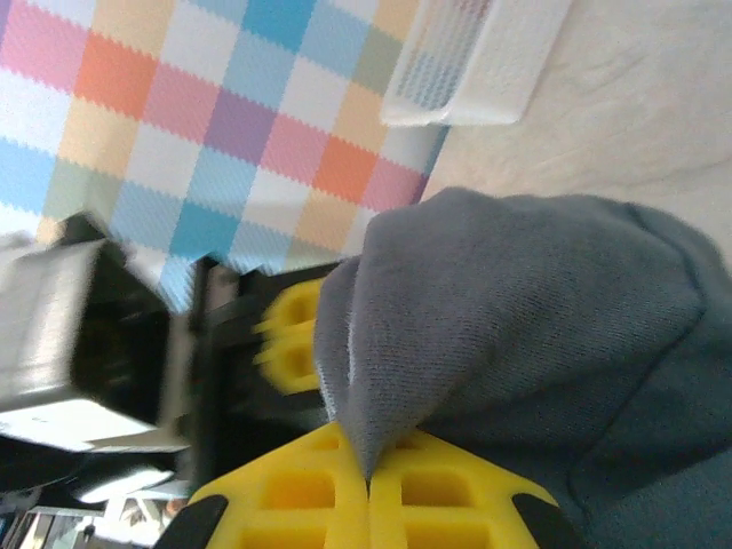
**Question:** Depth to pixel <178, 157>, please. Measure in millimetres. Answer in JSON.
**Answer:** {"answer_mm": 650}

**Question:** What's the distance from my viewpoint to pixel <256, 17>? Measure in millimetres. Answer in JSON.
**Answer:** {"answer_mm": 631}

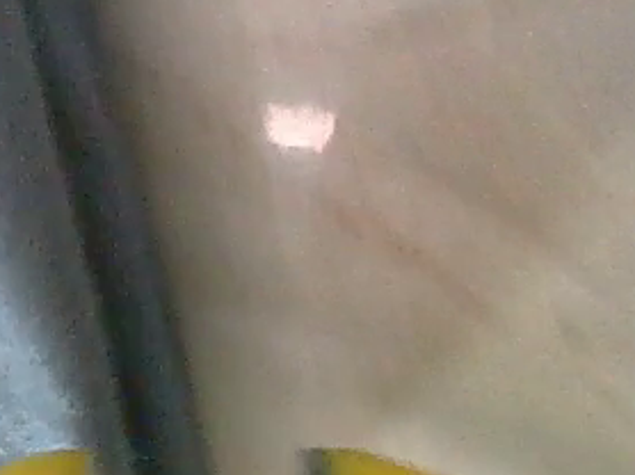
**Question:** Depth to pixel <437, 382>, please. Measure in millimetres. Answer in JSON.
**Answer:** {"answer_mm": 99}

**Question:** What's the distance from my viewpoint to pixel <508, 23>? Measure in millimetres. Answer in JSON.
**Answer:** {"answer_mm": 76}

